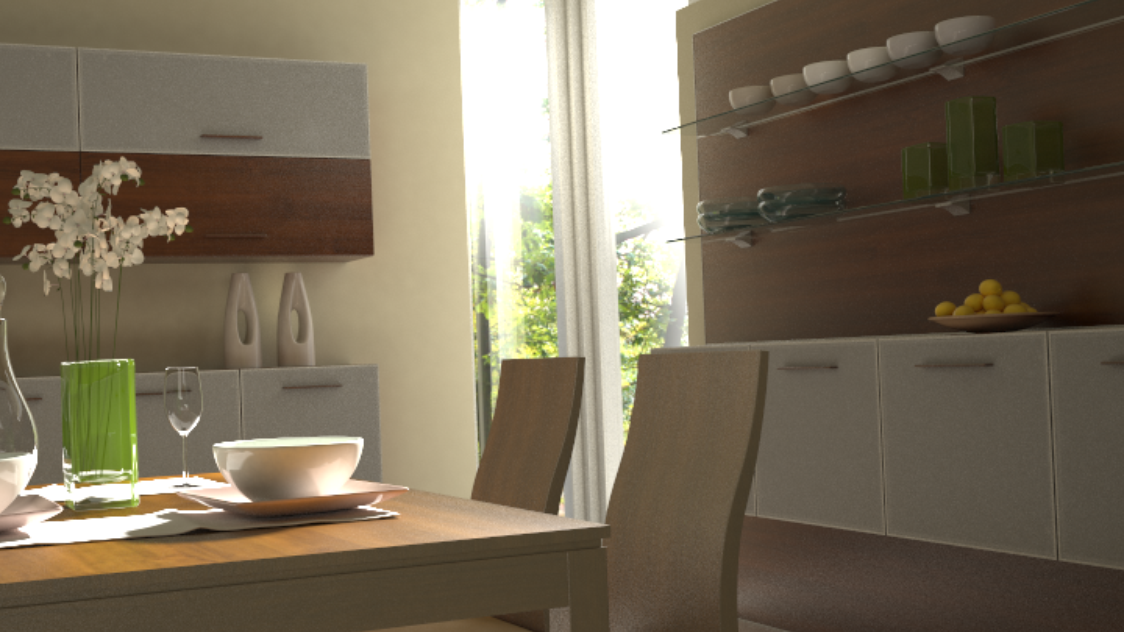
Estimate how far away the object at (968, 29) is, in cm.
392.0
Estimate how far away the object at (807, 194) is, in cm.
457.6
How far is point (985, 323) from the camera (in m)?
3.765
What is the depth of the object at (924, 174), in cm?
404.3
